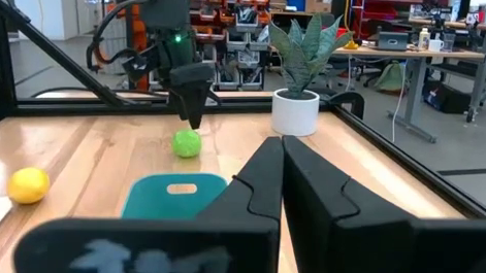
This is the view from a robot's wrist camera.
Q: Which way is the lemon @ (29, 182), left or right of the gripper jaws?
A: left
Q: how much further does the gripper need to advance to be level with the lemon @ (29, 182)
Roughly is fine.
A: ~9 inches
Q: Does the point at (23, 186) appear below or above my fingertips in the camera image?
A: below
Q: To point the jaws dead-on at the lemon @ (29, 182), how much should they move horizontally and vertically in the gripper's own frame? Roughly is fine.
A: left by 11 inches / down by 7 inches
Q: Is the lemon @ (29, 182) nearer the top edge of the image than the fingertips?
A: no
